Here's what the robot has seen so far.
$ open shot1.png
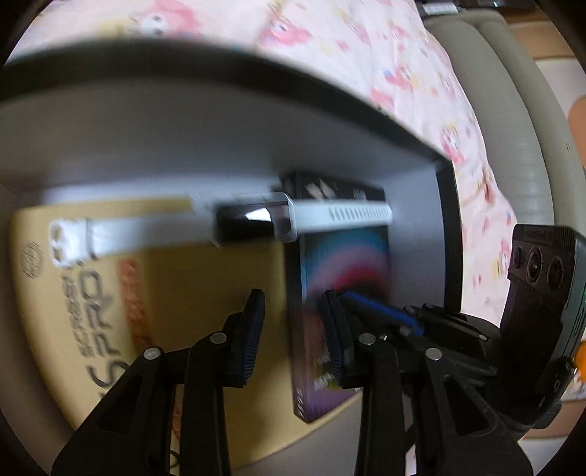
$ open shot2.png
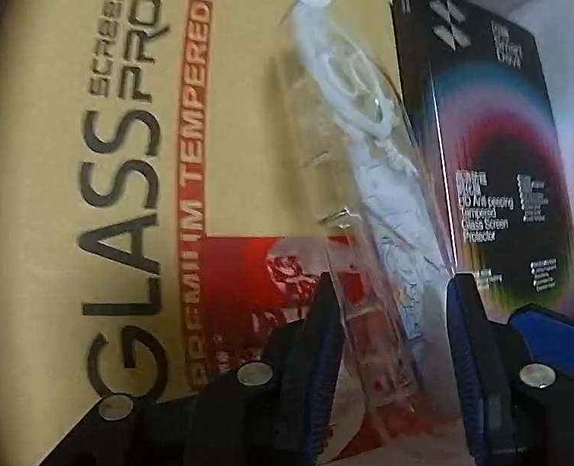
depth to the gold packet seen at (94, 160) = 14.6 centimeters
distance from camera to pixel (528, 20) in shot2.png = 23.1 centimeters
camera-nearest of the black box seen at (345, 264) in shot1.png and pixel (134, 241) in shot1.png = Pixel (134, 241) in shot1.png
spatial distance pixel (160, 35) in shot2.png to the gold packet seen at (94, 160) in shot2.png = 5.2 centimeters
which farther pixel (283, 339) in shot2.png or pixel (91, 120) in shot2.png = Pixel (91, 120) in shot2.png
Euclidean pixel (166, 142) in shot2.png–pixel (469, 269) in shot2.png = 12.7 centimeters
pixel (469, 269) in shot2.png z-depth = 18.1 centimeters
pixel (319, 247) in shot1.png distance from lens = 14.1 centimeters
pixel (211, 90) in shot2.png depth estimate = 16.6 centimeters
